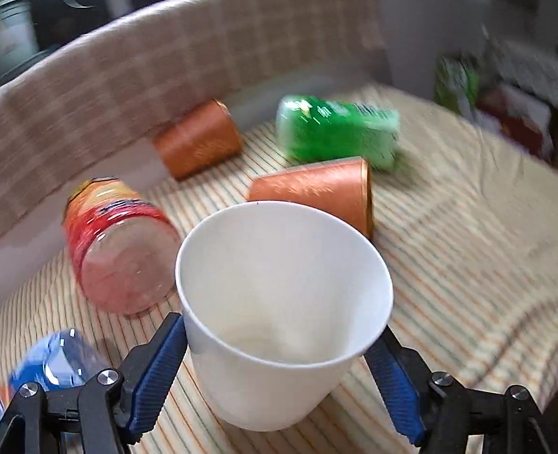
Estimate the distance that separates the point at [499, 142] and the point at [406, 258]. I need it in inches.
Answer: 10.3 in
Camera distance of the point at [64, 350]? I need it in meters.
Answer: 0.128 m
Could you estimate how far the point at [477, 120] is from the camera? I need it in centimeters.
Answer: 55.5 cm
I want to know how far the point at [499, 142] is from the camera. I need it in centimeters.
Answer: 30.5 cm
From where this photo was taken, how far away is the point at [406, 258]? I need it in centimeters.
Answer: 21.3 cm
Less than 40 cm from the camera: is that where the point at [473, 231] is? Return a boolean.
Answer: true
